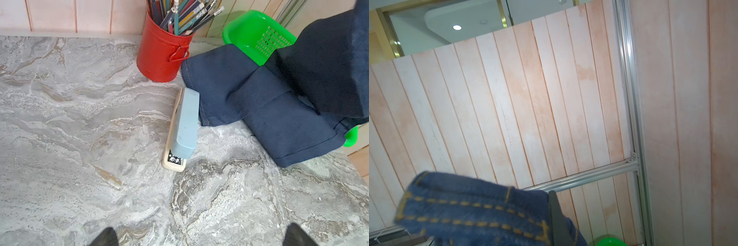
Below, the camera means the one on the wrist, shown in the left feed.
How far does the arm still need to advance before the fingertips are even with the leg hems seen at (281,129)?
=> 28.9 centimeters.
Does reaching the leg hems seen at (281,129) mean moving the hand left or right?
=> Right.
